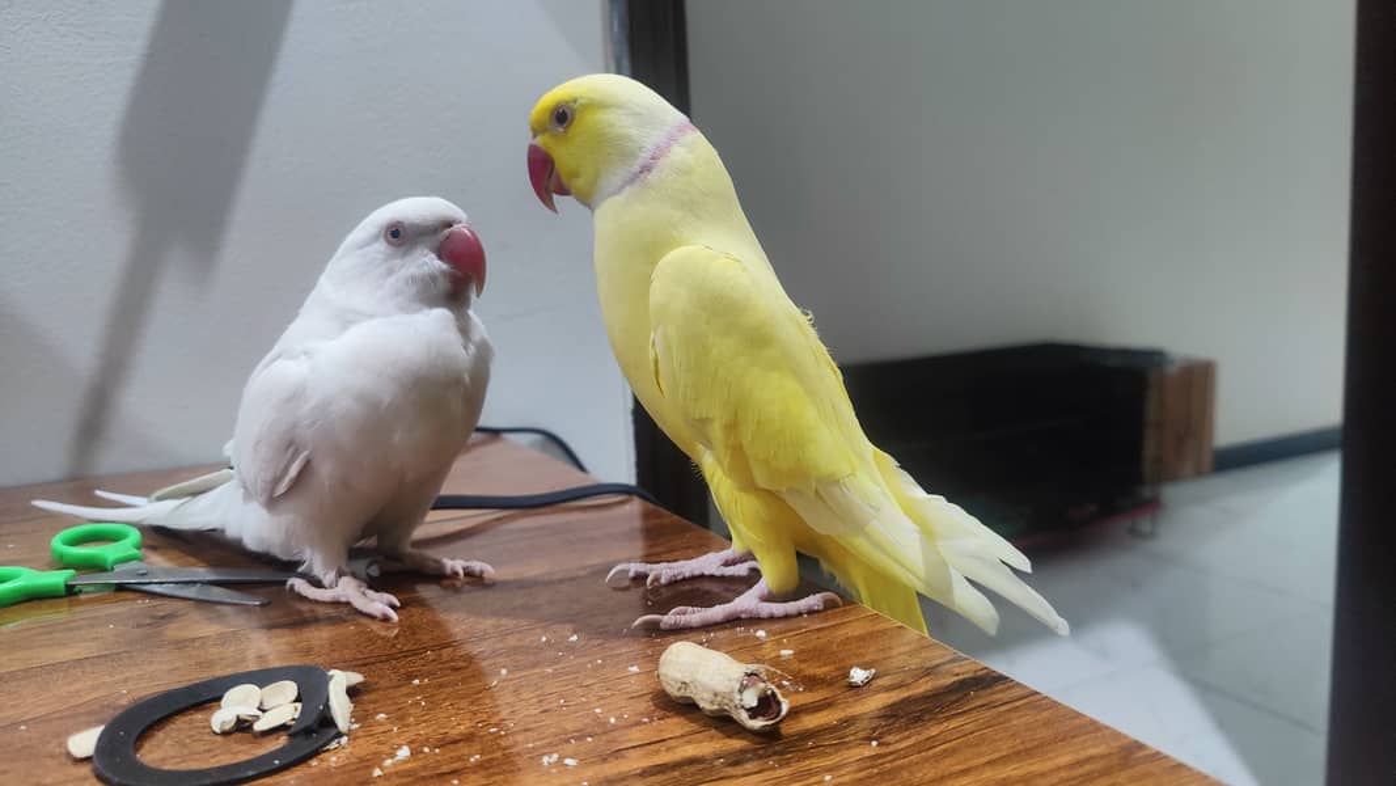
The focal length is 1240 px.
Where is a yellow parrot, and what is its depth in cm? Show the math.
Location: (745, 380)
Opposite edges: (553, 91), (922, 632)
Size in the image = √((922 - 553)² + (632 - 91)²) = 655 px
Actual size ≈ 21.0 cm
Depth = focal length × actual size / size in the image = 1240 × 21.0 / 655 = 39.8 cm
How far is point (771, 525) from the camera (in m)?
0.405
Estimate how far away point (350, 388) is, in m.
0.418
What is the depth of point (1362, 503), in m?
0.442
